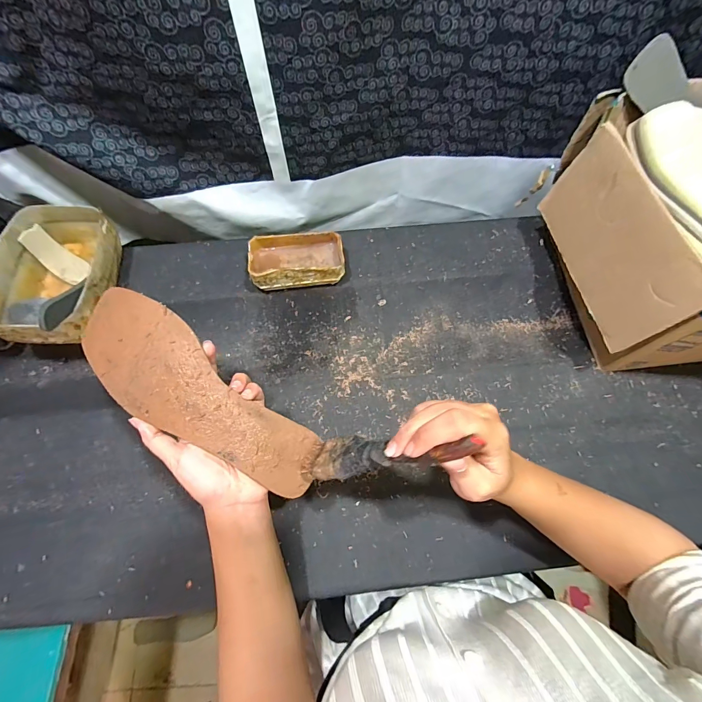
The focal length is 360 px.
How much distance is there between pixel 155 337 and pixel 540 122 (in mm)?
673

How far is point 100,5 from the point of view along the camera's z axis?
0.390 meters

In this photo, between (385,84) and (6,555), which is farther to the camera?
(385,84)

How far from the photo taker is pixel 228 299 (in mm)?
502

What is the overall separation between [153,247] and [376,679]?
0.557 m

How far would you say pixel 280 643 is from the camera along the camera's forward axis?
0.303 meters

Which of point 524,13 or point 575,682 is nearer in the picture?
point 575,682

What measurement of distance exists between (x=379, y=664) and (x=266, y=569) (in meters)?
0.120

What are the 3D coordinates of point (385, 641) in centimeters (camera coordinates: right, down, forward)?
(2.4, 20.2, 24.7)

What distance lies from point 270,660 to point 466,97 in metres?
0.750

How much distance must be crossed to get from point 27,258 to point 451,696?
2.101ft

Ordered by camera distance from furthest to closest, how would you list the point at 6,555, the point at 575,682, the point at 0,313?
the point at 0,313
the point at 6,555
the point at 575,682

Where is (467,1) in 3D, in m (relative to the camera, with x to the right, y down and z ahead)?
(0.149, -0.445, 0.452)

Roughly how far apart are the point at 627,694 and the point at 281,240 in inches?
20.36

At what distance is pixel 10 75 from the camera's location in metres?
0.459

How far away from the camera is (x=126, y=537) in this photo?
38.6 cm

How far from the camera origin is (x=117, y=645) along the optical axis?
1.016m

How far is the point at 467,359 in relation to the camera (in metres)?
0.477

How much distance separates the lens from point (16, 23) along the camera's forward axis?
0.418 meters

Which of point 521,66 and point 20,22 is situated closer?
point 20,22

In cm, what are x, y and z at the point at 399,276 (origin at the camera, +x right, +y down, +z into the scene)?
(6.9, -10.6, 51.0)

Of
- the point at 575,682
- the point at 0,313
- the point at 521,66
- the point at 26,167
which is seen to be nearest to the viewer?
the point at 575,682

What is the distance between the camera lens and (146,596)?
0.364 m
